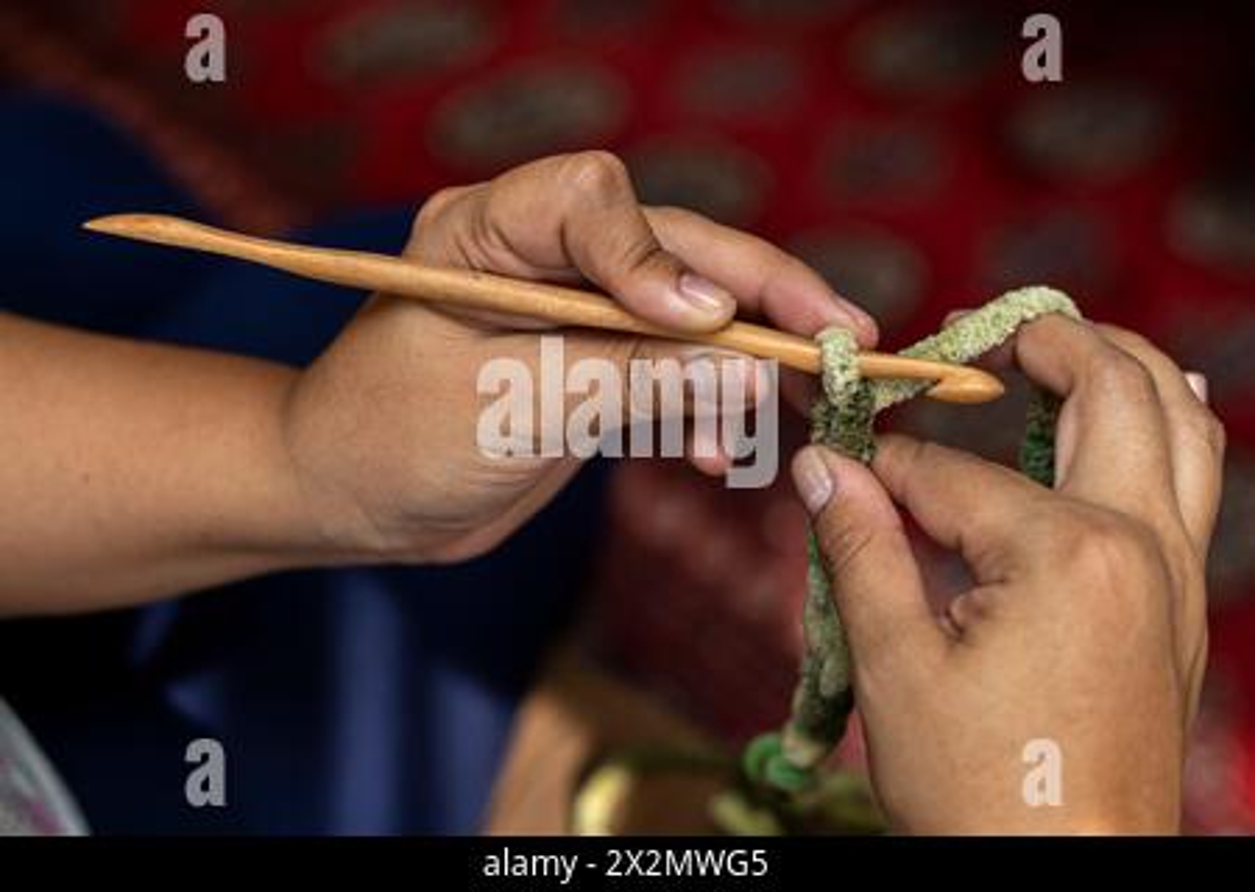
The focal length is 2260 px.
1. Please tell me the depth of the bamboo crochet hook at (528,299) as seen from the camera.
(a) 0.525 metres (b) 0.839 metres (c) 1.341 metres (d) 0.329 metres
(a) 0.525 metres
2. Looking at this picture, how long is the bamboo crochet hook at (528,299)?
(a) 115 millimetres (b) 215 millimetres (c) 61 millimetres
(b) 215 millimetres
